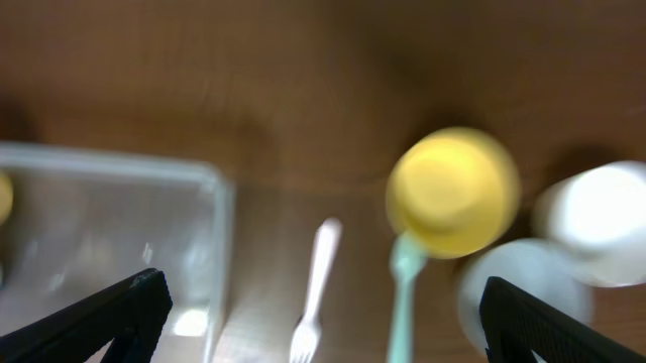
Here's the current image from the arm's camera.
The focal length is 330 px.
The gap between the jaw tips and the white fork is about 11.3 in.
